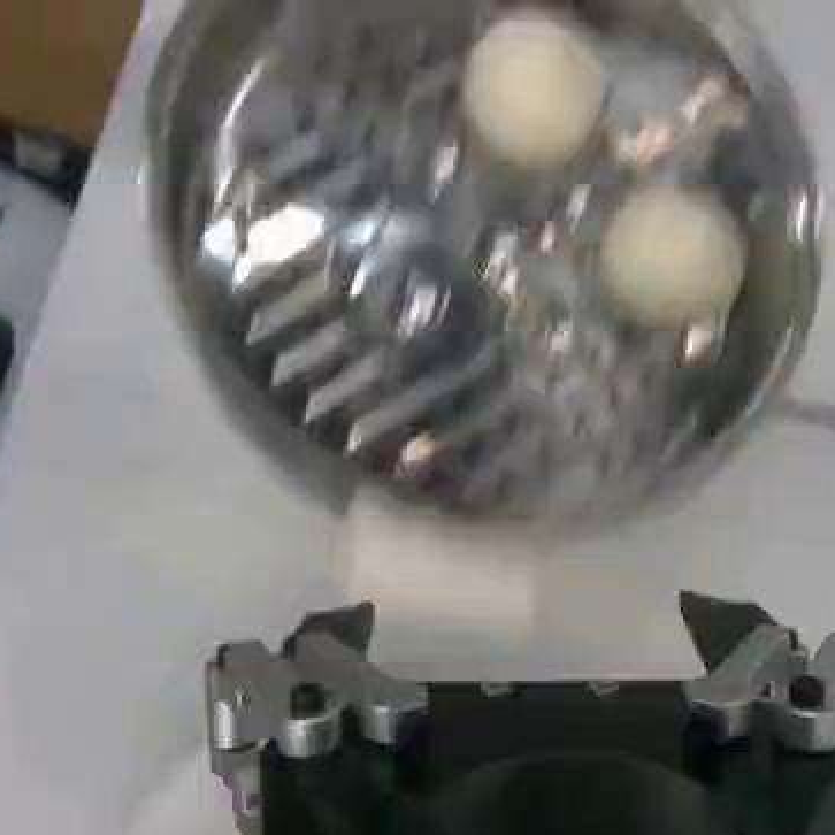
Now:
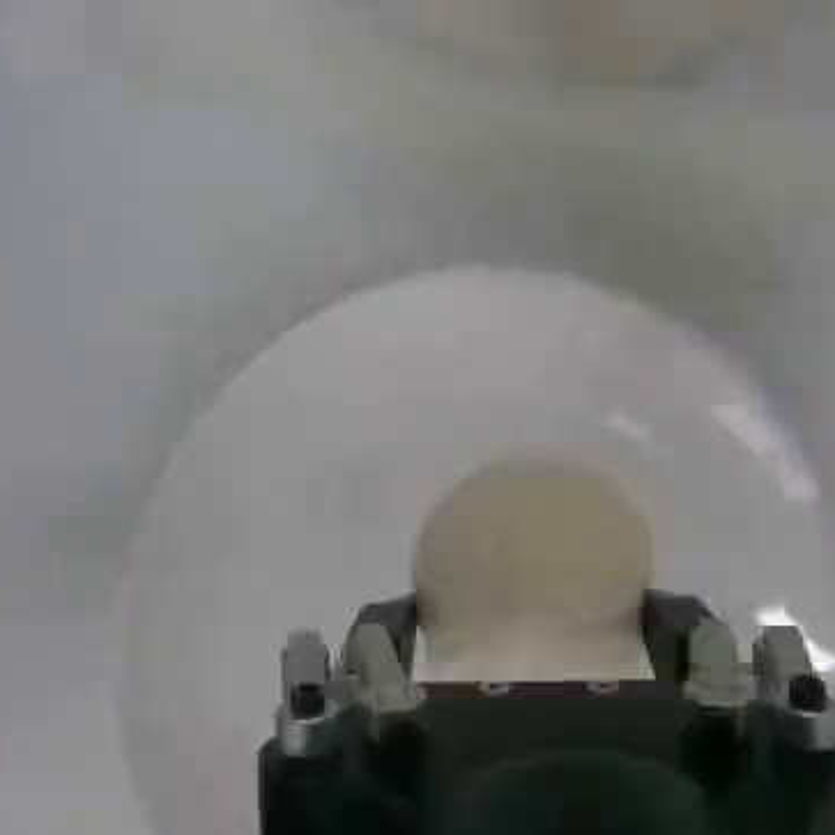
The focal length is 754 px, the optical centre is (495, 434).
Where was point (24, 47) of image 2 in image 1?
[68, 509]
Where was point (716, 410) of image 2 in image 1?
hidden
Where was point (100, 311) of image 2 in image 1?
[95, 695]
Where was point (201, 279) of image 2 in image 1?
[168, 672]
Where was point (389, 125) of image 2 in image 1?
[311, 562]
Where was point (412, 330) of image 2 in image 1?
hidden
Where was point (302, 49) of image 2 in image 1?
[255, 509]
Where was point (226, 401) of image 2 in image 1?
[174, 775]
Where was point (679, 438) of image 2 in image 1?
hidden
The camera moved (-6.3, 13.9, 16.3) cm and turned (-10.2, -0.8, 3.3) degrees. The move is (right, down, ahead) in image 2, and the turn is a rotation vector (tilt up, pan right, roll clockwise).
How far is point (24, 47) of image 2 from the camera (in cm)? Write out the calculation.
Match in image 1: (68, 509)
Lens distortion: too large to triangulate
Depth by eye ~ 30.7 cm
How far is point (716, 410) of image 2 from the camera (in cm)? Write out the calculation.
Match in image 1: hidden, so can't triangulate
Depth by eye ~ 33.8 cm
